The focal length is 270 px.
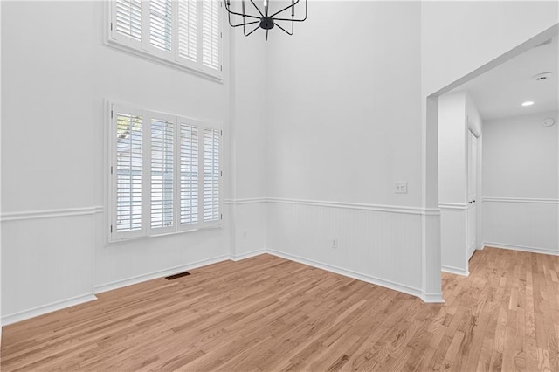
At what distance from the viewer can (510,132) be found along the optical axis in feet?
17.3

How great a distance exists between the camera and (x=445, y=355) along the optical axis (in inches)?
76.4

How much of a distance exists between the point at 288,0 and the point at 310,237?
12.6 ft

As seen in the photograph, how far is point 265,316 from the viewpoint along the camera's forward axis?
99.1 inches

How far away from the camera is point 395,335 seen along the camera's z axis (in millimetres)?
2193

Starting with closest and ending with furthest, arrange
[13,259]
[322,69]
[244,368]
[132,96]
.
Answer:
[244,368] < [13,259] < [132,96] < [322,69]

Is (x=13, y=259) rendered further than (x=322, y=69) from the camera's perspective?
No

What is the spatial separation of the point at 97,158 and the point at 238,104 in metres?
2.16

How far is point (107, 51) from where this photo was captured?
3086mm

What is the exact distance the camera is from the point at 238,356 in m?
1.93

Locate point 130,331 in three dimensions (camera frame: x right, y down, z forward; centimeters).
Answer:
(-124, 121, 225)

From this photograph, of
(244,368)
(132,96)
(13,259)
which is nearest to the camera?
(244,368)

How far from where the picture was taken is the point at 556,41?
8.54ft

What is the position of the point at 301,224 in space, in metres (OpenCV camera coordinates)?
(0.35, 0.61, 4.23)

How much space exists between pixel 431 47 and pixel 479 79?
1.20 metres

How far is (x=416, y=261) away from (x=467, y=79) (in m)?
1.89

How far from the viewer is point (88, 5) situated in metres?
2.88

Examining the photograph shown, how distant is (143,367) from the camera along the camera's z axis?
1.81 m

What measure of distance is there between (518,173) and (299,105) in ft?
14.8

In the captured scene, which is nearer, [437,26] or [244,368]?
[244,368]

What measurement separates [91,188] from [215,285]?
5.73ft

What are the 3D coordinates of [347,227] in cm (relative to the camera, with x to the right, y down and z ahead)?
(91, 56, 364)

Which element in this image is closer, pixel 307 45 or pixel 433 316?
pixel 433 316
